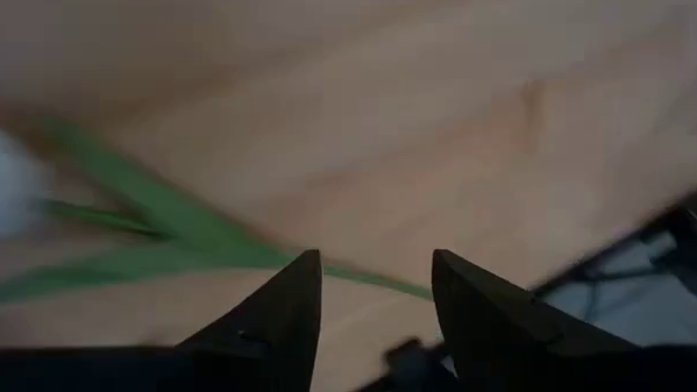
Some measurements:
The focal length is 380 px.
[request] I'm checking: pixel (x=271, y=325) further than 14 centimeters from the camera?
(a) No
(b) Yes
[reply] a
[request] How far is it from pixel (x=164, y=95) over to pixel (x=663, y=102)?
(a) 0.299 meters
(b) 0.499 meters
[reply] a
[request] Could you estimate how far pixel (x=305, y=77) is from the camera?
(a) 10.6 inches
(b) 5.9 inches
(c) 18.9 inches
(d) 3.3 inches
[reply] b
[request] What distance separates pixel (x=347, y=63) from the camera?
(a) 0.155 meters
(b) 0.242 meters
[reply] a
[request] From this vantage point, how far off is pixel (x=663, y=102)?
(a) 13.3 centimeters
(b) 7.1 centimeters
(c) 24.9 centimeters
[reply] c
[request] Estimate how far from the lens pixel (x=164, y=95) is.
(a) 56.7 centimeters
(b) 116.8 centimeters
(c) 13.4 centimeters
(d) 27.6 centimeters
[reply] c
